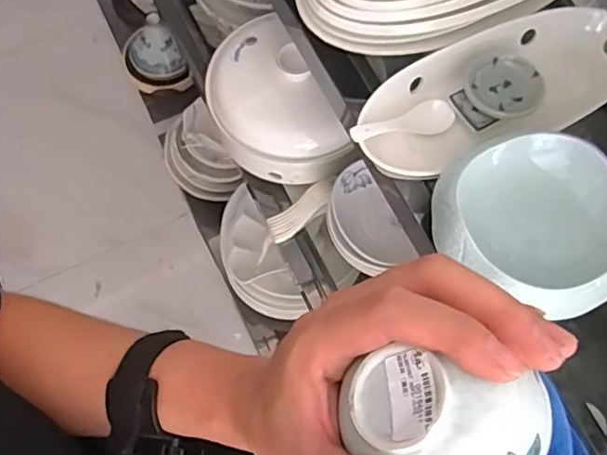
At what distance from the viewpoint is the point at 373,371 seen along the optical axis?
0.705 feet

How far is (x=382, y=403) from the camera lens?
0.209 meters

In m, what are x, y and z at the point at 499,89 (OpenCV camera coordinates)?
(0.217, -0.151, 0.653)

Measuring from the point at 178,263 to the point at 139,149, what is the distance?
0.397 metres

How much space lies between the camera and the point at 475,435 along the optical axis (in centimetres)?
18.9

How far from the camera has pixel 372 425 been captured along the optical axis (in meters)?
0.204

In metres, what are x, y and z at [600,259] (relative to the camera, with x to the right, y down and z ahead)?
(0.268, 0.030, 0.521)

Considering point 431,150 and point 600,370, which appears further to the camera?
point 431,150

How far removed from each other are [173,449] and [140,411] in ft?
0.112

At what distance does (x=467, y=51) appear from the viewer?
0.672 m

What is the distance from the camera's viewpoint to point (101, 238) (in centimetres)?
168.5

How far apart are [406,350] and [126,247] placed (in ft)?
5.098

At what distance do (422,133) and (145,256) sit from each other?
117.0cm

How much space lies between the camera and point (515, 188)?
1.837 feet

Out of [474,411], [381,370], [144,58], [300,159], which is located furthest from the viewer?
[144,58]

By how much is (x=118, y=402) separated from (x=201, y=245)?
1.315 meters

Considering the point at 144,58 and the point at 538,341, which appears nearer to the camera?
the point at 538,341

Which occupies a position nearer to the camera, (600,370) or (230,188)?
(600,370)

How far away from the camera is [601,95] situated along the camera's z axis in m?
0.688

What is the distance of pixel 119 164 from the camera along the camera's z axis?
1.753 meters

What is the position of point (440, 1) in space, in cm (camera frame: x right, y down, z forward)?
(14.3, -23.5, 62.3)

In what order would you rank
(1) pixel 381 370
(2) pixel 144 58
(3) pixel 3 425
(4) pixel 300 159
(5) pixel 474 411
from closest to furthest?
1. (5) pixel 474 411
2. (1) pixel 381 370
3. (3) pixel 3 425
4. (4) pixel 300 159
5. (2) pixel 144 58

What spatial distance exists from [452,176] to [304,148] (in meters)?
0.385
